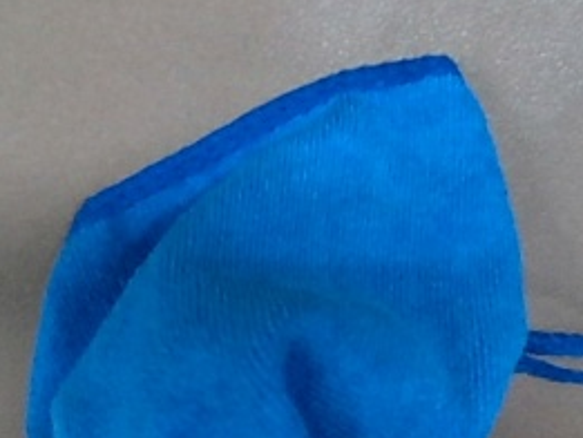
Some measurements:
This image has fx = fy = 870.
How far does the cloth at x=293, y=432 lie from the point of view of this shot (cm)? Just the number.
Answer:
12.9
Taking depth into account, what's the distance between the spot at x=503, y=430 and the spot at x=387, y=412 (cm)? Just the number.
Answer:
5.9
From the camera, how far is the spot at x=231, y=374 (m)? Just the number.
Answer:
0.130
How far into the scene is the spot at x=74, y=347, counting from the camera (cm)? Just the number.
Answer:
16.4
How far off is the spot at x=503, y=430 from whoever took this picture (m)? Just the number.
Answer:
0.184
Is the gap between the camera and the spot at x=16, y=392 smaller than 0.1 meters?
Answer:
No
